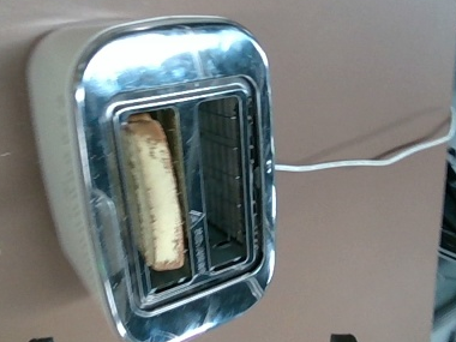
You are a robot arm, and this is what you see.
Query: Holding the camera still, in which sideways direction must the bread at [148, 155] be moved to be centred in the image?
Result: right
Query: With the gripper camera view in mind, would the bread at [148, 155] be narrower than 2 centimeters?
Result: no
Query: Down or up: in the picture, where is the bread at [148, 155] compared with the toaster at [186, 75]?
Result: down
